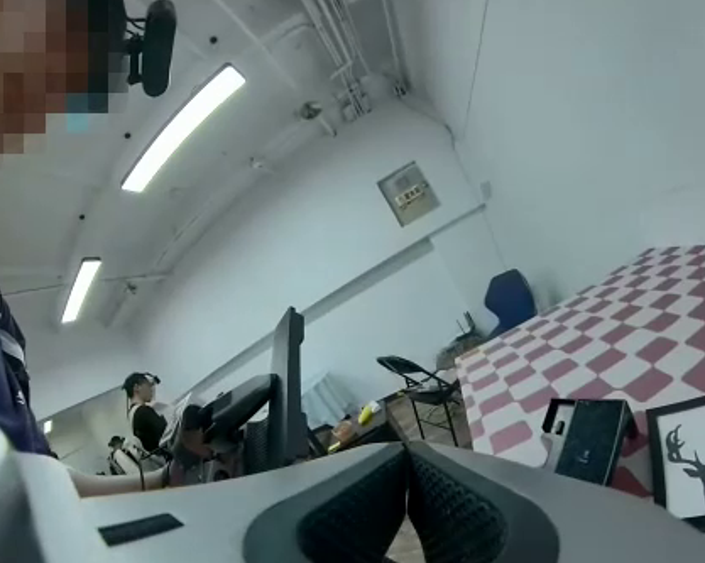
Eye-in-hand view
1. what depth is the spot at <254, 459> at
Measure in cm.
23.5 centimeters
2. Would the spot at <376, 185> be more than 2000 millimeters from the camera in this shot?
Yes
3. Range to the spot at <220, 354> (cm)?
336.2 centimeters
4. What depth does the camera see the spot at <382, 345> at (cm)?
273.3 centimeters
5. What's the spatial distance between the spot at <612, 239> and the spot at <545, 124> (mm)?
686 millimeters
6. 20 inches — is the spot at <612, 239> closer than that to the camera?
No
